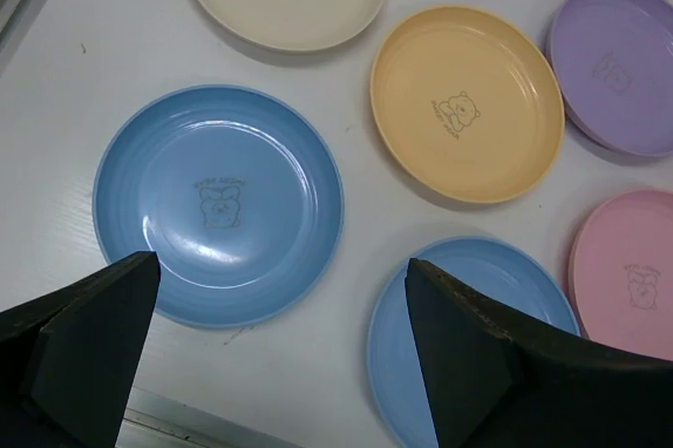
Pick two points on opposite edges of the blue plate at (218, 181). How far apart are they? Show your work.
True size: about 19.6 cm
Opposite edges: (133, 117), (307, 291)
Size in the image = sqrt((307 - 133)^2 + (291 - 117)^2) = 246 px
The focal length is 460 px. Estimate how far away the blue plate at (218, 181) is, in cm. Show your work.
Distance = focal length * true size / size in the image = 460 * 19.6 / 246 = 36.7 cm
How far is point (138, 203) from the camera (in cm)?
36.8
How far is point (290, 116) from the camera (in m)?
0.39
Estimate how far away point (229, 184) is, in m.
0.39
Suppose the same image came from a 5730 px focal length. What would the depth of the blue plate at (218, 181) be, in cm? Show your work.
Distance = focal length * true size / size in the image = 5730 * 19.6 / 246 = 456.5 cm
